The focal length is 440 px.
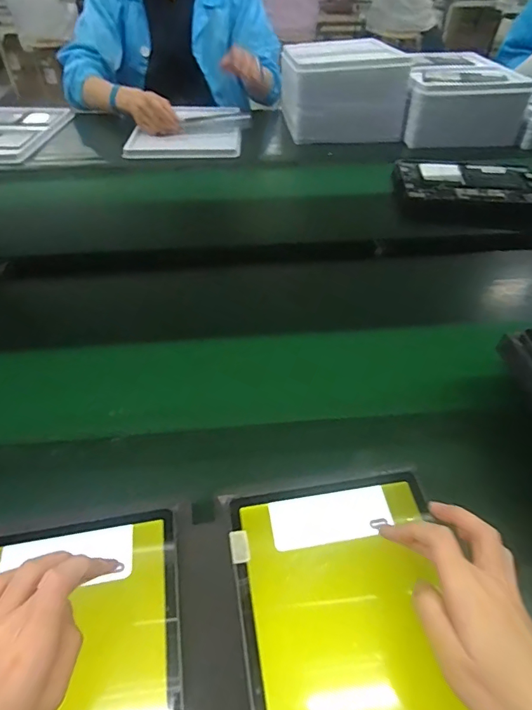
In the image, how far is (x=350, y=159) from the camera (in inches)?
36.34

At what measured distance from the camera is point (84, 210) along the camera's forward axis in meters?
0.89

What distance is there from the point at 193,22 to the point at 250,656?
4.326 feet

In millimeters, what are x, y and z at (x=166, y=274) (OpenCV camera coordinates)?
(-157, -126, 693)

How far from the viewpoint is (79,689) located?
32.3 centimetres

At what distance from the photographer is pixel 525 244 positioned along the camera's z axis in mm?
677

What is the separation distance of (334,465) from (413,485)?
80 mm

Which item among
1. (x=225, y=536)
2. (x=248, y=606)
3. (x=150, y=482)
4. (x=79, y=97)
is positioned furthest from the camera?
(x=79, y=97)

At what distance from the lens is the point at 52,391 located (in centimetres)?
51.1

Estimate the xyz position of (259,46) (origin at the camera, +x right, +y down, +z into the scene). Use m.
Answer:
(-0.018, -0.820, 1.173)

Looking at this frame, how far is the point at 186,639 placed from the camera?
0.31 meters

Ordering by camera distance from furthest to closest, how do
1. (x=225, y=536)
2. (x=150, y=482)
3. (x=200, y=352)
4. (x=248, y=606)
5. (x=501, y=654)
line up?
(x=200, y=352) > (x=150, y=482) > (x=225, y=536) > (x=248, y=606) > (x=501, y=654)

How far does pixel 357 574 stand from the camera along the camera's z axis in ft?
1.10

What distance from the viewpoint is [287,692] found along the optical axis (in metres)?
0.29

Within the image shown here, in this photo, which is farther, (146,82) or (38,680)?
(146,82)

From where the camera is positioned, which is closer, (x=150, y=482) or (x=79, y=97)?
(x=150, y=482)

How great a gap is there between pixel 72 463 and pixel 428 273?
844 mm

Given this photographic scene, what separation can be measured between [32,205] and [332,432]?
75.2 cm

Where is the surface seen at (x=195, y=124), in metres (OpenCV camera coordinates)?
(-0.158, -0.515, 0.989)

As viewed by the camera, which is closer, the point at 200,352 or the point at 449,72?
the point at 200,352

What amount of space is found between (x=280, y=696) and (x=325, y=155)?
0.91 meters

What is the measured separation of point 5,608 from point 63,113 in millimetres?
1170

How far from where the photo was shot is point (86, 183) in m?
0.88
